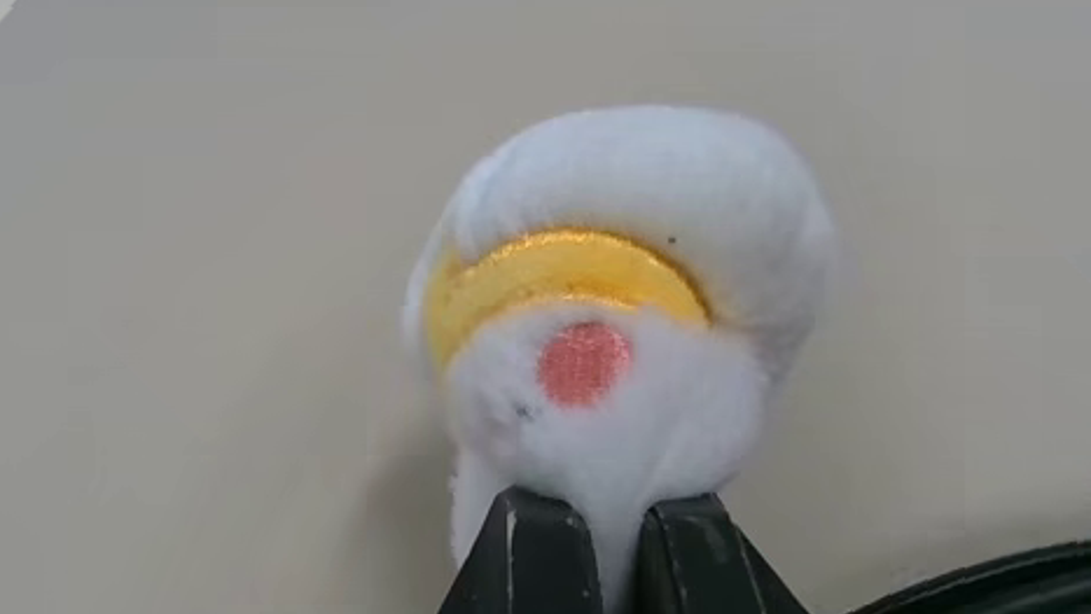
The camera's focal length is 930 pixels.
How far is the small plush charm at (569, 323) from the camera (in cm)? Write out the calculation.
Actual span ≈ 4.0 cm
Edge pixels: (424, 252), (762, 417)
Span in the image = √((762 − 424)² + (417 − 252)²) = 376 px
Depth = focal length × actual span ÷ span in the image = 930 × 4.0 ÷ 376 = 9.9 cm
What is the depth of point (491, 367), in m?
0.09
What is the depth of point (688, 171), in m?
0.09
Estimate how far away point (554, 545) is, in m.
0.07
